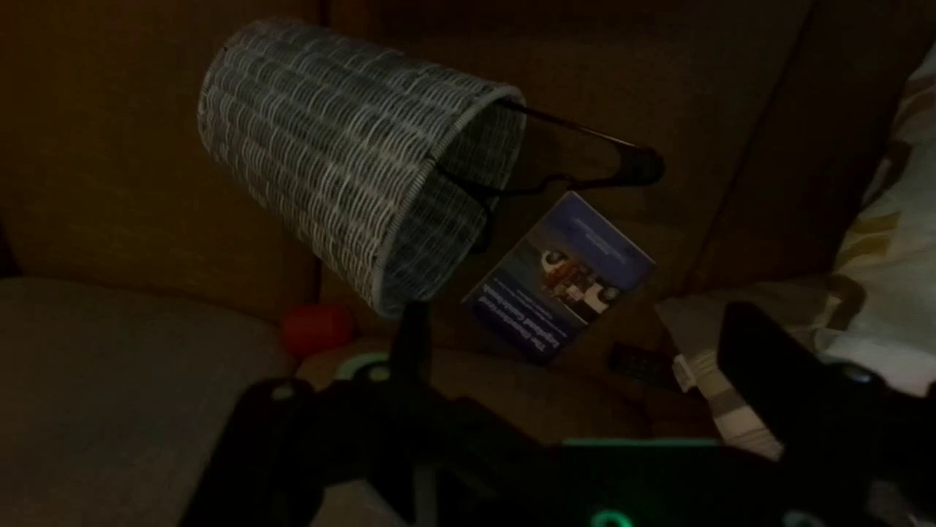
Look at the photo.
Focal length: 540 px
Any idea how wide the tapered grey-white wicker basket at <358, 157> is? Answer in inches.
9.2 in
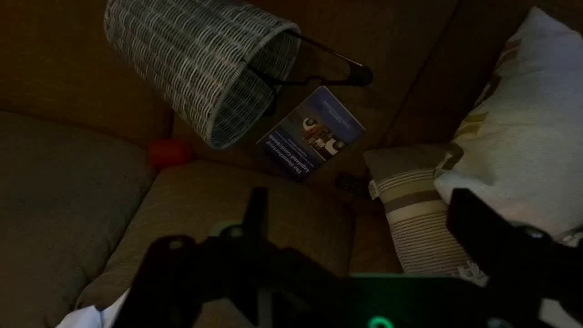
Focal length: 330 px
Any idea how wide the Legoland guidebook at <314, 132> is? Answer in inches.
6.1 in
